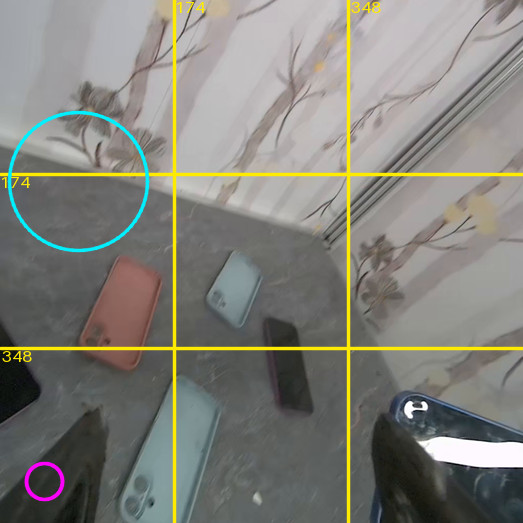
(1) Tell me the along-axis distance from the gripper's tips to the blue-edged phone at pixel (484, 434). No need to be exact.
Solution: 2 in
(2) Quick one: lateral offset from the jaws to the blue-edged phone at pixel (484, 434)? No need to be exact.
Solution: Right: 5 in
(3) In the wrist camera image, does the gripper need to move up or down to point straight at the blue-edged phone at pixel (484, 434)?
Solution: Down
